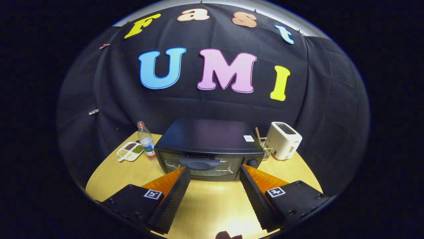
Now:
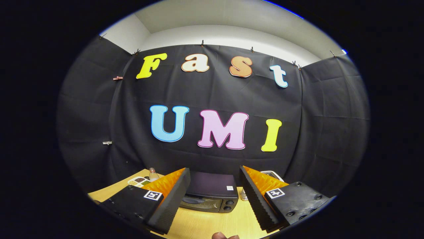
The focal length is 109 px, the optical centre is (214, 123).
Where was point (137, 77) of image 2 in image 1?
[125, 37]
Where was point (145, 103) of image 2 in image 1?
[133, 54]
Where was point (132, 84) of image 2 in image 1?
[120, 44]
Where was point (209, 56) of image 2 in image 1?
[209, 10]
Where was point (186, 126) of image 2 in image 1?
[183, 67]
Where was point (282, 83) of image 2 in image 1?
[289, 40]
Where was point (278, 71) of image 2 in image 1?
[283, 30]
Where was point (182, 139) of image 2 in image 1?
[177, 83]
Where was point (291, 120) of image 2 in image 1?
[299, 73]
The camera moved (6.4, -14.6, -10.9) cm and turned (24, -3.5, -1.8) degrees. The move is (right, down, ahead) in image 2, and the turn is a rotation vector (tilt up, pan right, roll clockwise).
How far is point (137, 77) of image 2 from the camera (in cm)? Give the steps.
In image 1: (125, 37)
Lens distortion: too large to triangulate
Depth ≈ 76.9 cm
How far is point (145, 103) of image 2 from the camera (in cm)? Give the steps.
In image 1: (133, 54)
Lens distortion: too large to triangulate
Depth ≈ 76.9 cm
